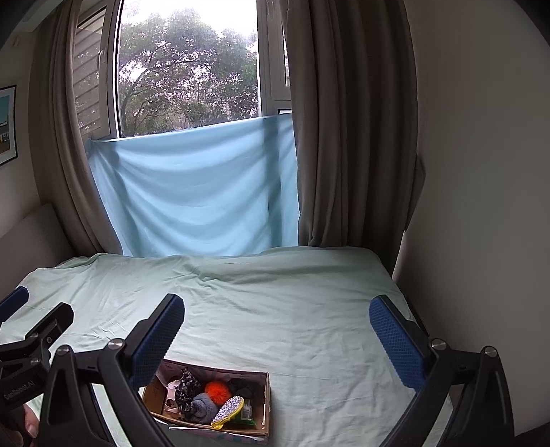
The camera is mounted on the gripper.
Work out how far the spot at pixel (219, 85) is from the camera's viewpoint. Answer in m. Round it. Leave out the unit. 0.95
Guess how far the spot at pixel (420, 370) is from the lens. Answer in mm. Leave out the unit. 57
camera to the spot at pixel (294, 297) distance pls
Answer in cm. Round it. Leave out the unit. 76
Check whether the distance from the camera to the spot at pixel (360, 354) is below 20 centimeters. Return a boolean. False
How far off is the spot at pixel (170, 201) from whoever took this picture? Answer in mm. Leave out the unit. 1107
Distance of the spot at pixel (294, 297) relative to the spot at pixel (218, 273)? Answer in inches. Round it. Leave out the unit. 13
